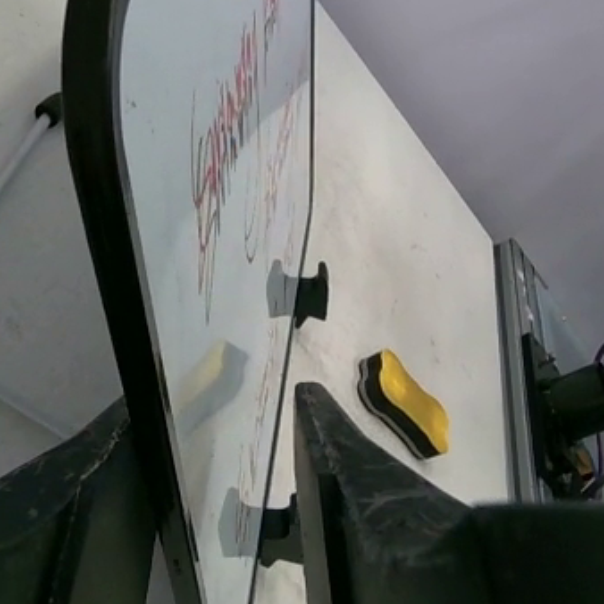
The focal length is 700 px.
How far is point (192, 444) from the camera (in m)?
0.130
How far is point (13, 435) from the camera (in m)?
0.225
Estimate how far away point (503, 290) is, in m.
0.802
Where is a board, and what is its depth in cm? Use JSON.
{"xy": [188, 31], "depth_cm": 11.5}
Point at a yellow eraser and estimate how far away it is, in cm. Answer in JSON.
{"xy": [392, 394], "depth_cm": 41.0}
